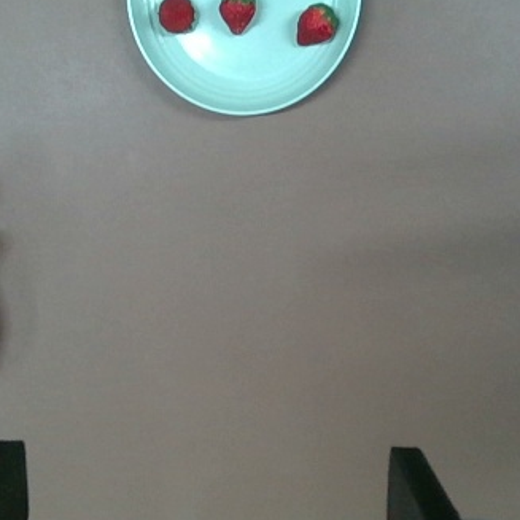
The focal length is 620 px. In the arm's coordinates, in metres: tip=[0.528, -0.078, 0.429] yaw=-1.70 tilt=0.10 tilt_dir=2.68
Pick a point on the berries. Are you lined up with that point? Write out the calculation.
Berries: at (178, 15)
Spot straight below the gripper: (250, 234)
Gap right in the picture ~ -0.056 m
Gap up in the picture ~ 0.193 m
Picture right, in the arm's axes = (cos(yaw), sin(yaw)) = (cos(-1.70), sin(-1.70)) = (-0.129, -0.992)
Picture up, in the arm's axes = (-sin(yaw), cos(yaw)) = (0.992, -0.129)
Move = gap right * picture right + gap up * picture up = -0.056 * (-0.129, -0.992) + 0.193 * (0.992, -0.129) = (0.199, 0.031) m
Target = tip + move = (0.528, -0.078) + (0.199, 0.031) = (0.727, -0.047) m
Distance to move = sqrt(0.199**2 + 0.031**2) = 0.201 m
Lined up (within 0.02 m)? 0.201 >= 0.02, so no
